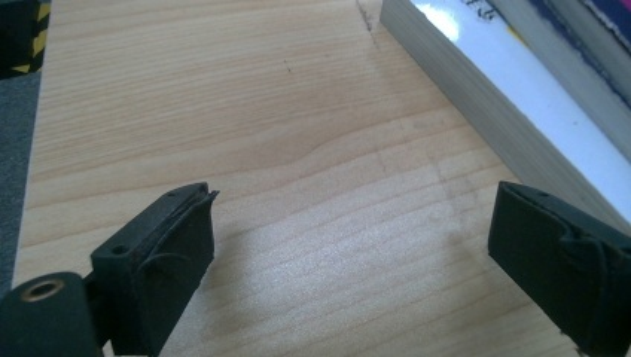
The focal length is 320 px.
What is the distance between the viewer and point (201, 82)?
0.460ft

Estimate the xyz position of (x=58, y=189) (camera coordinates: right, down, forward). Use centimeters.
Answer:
(-9.5, 0.4, 11.8)

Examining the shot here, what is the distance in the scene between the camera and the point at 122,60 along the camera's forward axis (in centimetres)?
14.6

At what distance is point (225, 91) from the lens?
138 mm

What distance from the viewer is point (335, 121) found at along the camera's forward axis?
13.0cm

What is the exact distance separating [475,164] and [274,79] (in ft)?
0.29

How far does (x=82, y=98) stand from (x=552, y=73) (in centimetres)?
18.5

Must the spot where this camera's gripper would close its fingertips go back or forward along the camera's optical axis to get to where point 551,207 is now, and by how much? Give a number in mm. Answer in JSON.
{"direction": "back", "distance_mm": 40}

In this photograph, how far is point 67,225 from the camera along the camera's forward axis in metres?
0.11

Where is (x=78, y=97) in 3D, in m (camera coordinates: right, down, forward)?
(-0.102, -0.035, 0.137)

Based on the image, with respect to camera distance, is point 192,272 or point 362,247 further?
point 362,247

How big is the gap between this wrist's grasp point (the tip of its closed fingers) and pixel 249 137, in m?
0.04

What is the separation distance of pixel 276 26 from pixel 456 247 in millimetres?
127

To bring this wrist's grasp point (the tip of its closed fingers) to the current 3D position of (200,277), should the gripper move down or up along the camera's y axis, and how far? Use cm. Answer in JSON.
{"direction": "down", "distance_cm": 2.1}

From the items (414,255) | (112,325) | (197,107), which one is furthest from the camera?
(197,107)

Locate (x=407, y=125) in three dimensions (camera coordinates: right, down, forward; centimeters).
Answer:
(3.6, -2.1, 12.9)

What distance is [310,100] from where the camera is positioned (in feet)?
0.44

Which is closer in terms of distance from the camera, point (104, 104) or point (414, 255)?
point (414, 255)

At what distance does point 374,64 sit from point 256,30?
0.06m

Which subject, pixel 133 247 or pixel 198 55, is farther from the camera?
pixel 198 55

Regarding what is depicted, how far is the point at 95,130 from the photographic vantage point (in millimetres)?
130

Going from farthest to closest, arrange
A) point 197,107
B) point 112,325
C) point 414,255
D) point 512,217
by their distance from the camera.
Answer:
point 197,107
point 414,255
point 512,217
point 112,325

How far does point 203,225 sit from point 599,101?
127mm

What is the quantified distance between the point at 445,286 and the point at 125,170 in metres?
0.12

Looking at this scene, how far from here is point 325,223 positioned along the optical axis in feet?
0.37

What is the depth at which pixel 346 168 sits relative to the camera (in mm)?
121

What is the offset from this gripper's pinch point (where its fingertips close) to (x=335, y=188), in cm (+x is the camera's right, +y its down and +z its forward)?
(-0.2, -0.4, 0.4)
